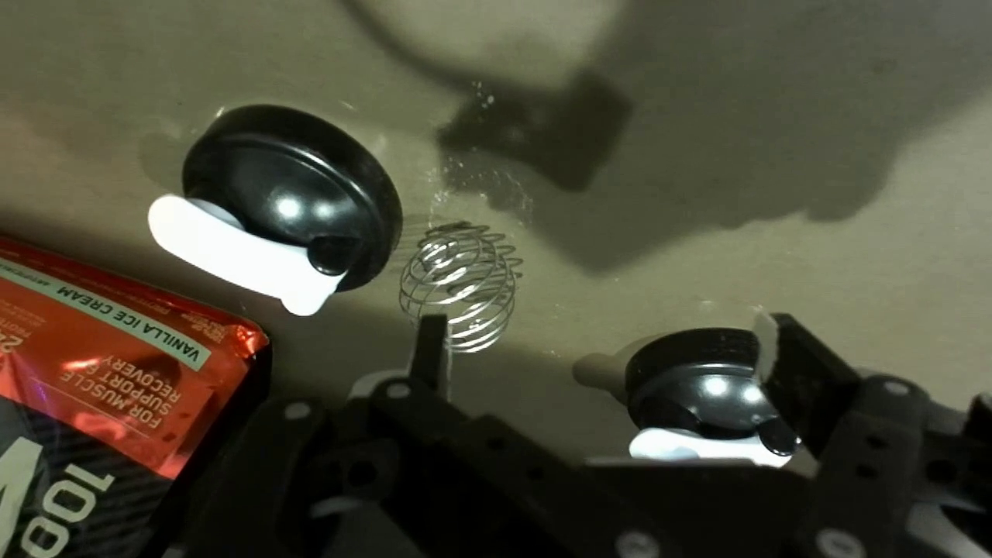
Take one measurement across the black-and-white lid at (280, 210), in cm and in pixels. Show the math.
Physical size ≈ 8.1 cm
Edges: (243, 287), (326, 120)
Size in pixels = sqrt((326 - 243)^2 + (287 - 120)^2) = 186 px
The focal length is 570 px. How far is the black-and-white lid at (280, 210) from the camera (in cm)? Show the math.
Distance = focal length * physical size / size in pixels = 570 * 8.1 / 186 = 24.8 cm
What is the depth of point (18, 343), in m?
0.286
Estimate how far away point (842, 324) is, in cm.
27.3
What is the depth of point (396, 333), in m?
0.346
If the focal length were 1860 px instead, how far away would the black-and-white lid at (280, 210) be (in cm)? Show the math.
Distance = focal length * physical size / size in pixels = 1860 * 8.1 / 186 = 81.0 cm
